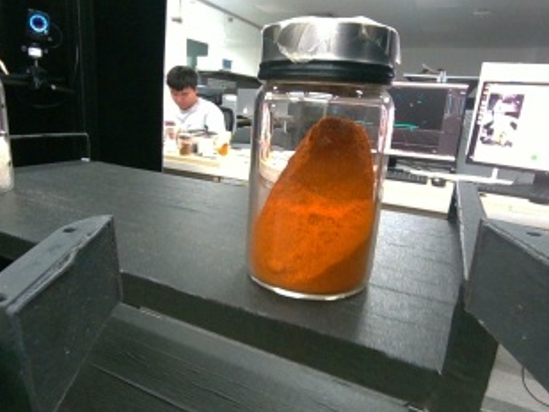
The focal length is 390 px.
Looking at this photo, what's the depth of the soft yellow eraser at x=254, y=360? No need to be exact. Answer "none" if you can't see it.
none
